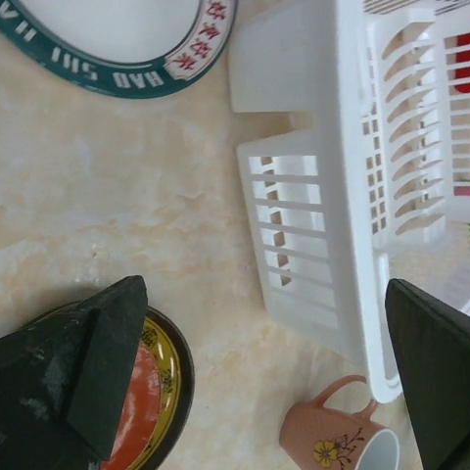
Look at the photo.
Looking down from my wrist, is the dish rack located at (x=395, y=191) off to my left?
no
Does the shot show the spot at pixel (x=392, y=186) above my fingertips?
yes
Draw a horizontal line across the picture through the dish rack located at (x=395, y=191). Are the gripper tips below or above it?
below
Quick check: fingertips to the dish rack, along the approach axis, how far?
about 30.4 cm
